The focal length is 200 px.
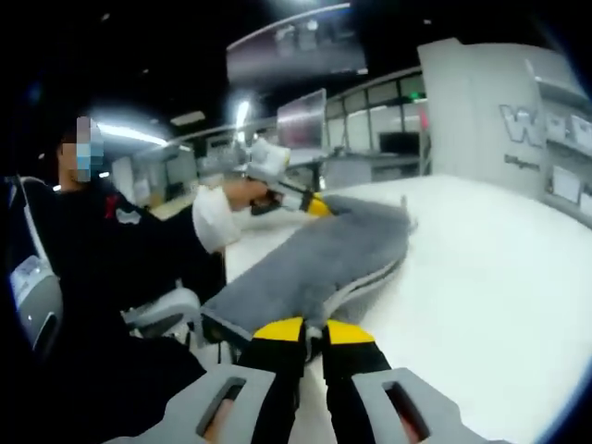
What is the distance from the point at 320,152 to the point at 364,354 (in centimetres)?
65.5

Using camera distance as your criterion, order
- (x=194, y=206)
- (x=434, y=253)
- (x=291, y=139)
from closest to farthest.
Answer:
(x=434, y=253)
(x=194, y=206)
(x=291, y=139)

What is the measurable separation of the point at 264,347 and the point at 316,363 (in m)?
0.098

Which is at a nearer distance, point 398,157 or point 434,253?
point 434,253

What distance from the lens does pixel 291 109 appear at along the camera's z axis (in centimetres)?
72.1

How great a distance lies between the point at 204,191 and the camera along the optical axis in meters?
0.363

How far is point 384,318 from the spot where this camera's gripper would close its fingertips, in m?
0.092

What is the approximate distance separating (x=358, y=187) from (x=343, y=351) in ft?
2.424

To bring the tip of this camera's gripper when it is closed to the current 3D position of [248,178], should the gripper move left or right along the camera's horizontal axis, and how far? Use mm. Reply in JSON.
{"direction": "left", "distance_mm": 127}

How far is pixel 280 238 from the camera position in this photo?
1.278ft

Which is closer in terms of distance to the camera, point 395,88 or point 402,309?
point 402,309

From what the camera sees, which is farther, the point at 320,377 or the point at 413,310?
the point at 413,310

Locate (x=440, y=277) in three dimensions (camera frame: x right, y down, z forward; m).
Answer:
(0.179, 0.063, 0.216)

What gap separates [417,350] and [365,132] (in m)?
4.704

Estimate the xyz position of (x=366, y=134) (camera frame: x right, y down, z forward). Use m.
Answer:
(1.353, -2.214, 4.004)

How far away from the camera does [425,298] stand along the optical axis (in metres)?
0.190

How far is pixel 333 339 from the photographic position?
3.25 inches

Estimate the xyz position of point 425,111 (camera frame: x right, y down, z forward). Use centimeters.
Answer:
(184.0, -186.2, 223.9)

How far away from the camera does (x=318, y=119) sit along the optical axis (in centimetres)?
60.6

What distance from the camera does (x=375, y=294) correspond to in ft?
0.706

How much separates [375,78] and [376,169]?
2.735 meters

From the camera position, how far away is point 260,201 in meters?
0.389

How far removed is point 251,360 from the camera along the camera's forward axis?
62 millimetres

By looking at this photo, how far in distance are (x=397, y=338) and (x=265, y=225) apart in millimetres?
385

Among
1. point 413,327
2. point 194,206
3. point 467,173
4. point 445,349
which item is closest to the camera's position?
point 445,349

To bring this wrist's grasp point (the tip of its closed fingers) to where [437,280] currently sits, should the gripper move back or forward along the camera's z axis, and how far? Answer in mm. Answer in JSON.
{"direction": "forward", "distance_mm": 84}

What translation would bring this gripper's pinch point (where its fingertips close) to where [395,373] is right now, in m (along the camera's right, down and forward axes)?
(0.020, -0.004, -0.076)
